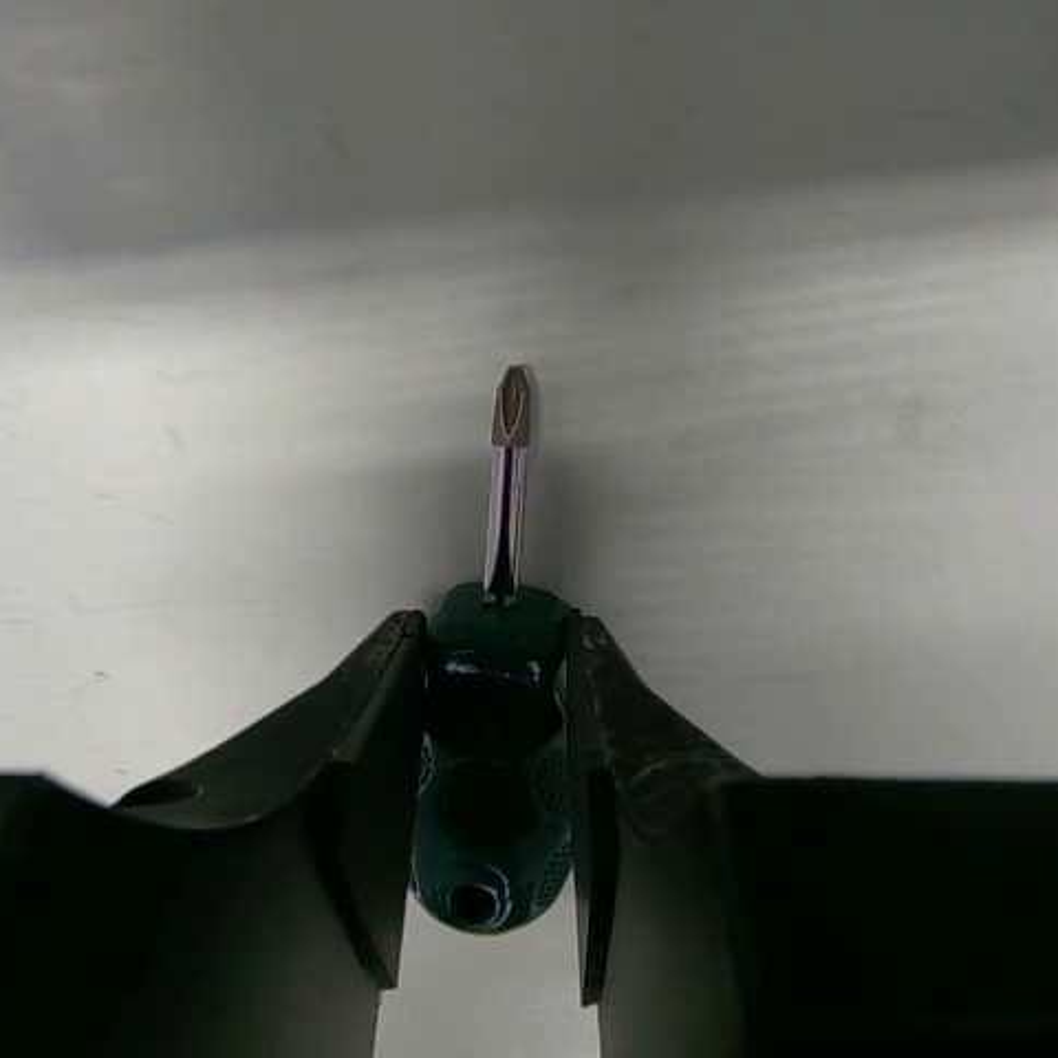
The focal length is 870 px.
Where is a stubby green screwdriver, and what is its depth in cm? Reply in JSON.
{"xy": [492, 860], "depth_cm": 13.3}
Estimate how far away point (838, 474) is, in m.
0.142
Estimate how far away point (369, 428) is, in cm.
14.5
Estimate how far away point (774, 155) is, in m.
0.122
